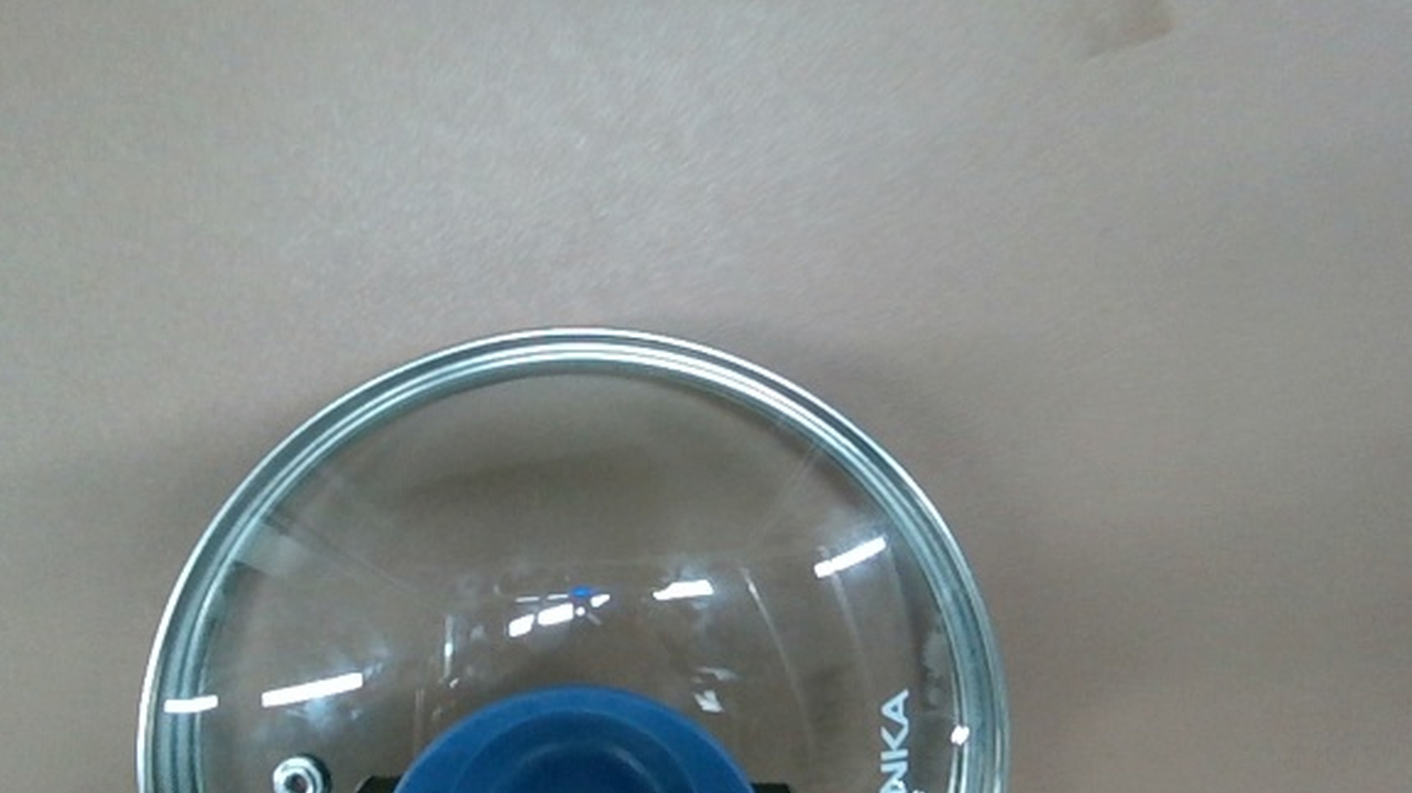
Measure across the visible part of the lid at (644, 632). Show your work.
Physical size ≈ 16.1 cm
Edge pixels: (165, 619), (992, 643)
Apparent size = √((992 - 165)² + (643 - 619)²) = 827 px
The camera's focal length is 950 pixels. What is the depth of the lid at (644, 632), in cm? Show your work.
Depth = focal length · physical size / apparent size = 950 · 16.1 / 827 = 18.5 cm
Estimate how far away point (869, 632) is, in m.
0.194
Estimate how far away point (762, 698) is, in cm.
19.5
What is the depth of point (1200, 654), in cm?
21.8
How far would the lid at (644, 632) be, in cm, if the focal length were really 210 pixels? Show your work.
Depth = focal length · physical size / apparent size = 210 · 16.1 / 827 = 4.1 cm
